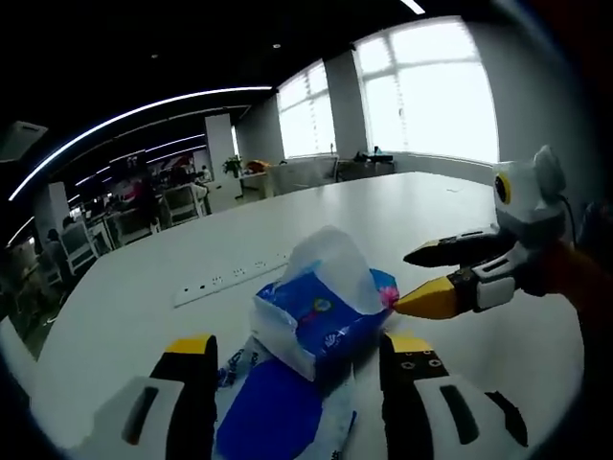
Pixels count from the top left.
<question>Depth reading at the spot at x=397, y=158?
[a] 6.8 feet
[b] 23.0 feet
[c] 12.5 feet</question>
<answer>a</answer>
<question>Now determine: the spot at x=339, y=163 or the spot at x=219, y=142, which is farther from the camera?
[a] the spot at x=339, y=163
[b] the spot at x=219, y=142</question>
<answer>b</answer>
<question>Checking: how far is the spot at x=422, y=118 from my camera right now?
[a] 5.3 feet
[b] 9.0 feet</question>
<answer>a</answer>
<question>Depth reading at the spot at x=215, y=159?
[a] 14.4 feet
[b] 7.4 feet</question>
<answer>a</answer>
